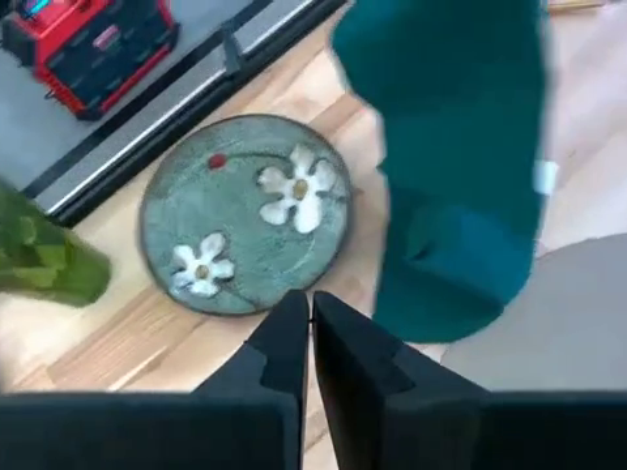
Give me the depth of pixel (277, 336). Pixel (277, 336) appears at a camera distance of 7.6 centimetres.
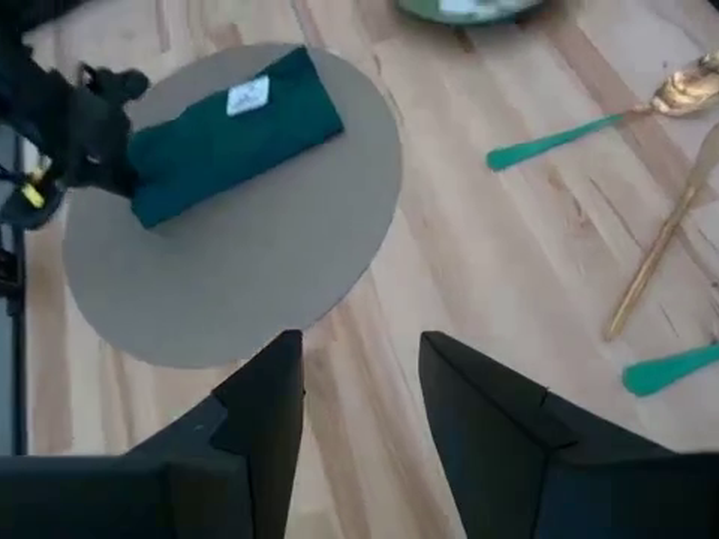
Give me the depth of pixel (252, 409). Pixel (252, 409) appears at a camera distance of 6.6 centimetres.
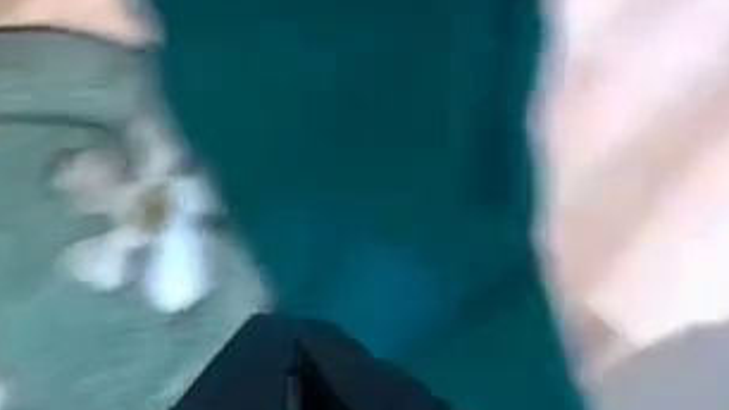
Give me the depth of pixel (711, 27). Pixel (711, 27) appears at a camera distance of 45.7 centimetres.
